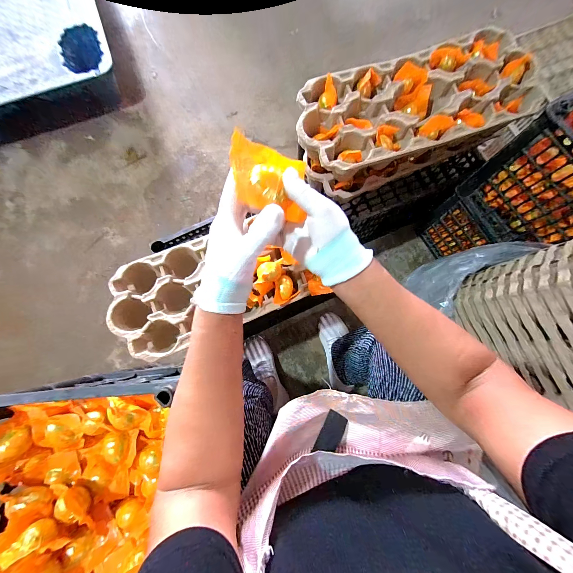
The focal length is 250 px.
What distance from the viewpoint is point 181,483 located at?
0.25 meters

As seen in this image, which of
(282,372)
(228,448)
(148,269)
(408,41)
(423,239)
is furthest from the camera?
(408,41)

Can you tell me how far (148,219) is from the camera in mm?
902

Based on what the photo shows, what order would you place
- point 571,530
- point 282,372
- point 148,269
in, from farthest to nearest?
point 282,372 → point 148,269 → point 571,530

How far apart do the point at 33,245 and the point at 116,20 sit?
1.10 metres

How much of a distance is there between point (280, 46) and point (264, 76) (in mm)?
173

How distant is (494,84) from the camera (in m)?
0.53

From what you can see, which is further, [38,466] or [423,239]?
[423,239]

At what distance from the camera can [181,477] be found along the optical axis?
0.25 metres

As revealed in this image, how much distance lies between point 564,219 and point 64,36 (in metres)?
1.63

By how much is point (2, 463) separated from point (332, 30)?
5.501 feet

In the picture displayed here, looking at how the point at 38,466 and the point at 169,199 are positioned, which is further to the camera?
the point at 169,199

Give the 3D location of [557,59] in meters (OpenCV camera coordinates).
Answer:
(0.802, -0.672, 0.728)

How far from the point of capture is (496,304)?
465 mm

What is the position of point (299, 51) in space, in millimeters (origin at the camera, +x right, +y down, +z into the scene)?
(59, -1051, 1103)

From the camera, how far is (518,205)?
55.8 centimetres

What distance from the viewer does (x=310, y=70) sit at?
1088mm

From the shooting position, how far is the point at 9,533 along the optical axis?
327mm

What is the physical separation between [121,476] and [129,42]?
5.312ft

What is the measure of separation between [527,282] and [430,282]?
0.20m

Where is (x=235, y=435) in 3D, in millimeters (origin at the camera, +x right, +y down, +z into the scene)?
(-60, 173, 286)

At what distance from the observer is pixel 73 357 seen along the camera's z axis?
0.83 meters
